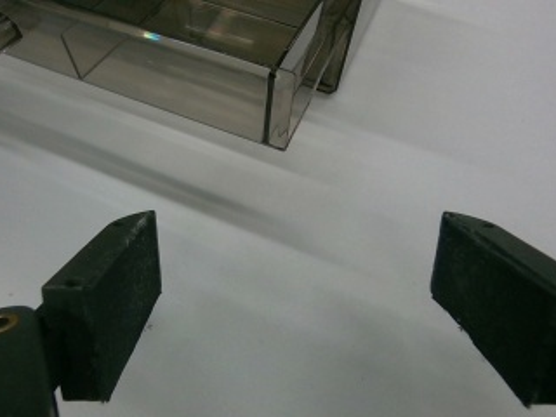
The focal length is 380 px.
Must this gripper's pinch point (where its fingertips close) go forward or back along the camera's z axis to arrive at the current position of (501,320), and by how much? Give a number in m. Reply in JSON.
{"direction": "back", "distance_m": 0.039}

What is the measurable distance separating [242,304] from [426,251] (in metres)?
0.071

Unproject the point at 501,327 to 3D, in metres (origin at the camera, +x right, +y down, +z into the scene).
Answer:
(0.043, 0.023, 0.074)

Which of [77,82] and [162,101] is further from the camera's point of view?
[77,82]

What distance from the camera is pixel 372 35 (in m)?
0.232

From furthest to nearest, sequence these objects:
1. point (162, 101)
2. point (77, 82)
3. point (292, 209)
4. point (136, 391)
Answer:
point (77, 82) > point (292, 209) > point (162, 101) > point (136, 391)

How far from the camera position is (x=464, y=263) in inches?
3.26

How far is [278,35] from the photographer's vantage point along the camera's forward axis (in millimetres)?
178

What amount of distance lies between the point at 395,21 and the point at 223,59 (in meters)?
0.188

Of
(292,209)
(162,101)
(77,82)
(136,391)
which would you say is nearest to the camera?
(136,391)

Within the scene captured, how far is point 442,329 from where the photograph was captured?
0.403 feet

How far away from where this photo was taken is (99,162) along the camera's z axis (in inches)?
5.79

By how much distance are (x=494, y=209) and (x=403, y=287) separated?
5.9cm

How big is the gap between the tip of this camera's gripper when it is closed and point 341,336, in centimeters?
3.7

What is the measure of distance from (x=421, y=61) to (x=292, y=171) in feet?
0.397

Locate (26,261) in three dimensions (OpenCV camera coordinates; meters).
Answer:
(-0.082, 0.017, 0.119)

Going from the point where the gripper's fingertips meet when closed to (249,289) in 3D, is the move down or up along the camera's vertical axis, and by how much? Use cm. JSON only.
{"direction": "down", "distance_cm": 2.0}

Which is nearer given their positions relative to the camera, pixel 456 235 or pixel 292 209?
pixel 456 235

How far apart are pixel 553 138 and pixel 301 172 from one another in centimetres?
13.2

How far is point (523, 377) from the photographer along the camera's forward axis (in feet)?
0.227

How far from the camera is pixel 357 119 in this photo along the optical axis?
18.1 centimetres

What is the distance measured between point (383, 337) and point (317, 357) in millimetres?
22

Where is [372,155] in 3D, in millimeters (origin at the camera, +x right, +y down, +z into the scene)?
(41, -23, 167)

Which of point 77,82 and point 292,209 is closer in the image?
point 292,209

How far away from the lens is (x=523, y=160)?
178 mm

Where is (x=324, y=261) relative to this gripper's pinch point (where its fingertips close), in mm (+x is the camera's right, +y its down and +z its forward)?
(11, 12, 20)

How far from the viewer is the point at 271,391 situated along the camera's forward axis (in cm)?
10.5
